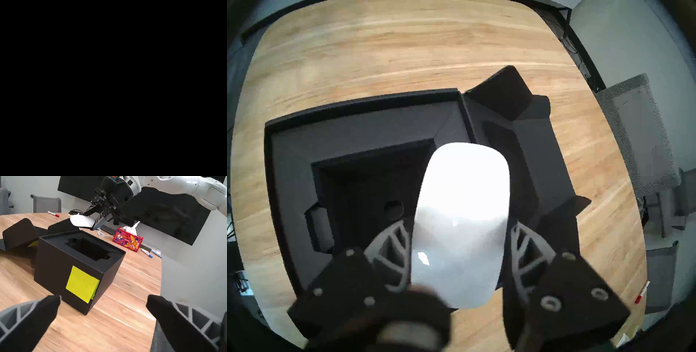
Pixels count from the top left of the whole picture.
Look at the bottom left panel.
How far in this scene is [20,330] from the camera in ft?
0.204

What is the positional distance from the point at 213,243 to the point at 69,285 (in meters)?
1.546

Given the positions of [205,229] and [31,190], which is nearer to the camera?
[205,229]

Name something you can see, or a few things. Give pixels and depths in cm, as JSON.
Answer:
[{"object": "yellow-green sticky note", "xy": [82, 286], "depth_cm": 35.1}]

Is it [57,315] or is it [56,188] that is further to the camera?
[56,188]

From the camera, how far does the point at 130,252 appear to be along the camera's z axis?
104.7 centimetres

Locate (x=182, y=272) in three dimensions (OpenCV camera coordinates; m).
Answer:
(0.810, 0.105, 1.529)

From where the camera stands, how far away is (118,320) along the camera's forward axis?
15.93 inches

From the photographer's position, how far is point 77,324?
0.337 metres

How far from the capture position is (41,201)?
3.735 feet

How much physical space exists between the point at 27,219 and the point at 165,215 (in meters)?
1.255

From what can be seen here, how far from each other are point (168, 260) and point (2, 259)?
1517 mm

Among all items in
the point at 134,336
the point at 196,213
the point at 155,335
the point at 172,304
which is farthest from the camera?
the point at 155,335

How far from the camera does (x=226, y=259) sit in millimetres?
1326

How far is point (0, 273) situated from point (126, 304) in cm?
44.2

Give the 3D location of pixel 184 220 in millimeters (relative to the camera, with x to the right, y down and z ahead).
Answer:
(687, -414, 1226)

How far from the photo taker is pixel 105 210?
39.9 cm

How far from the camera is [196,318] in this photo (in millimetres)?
72
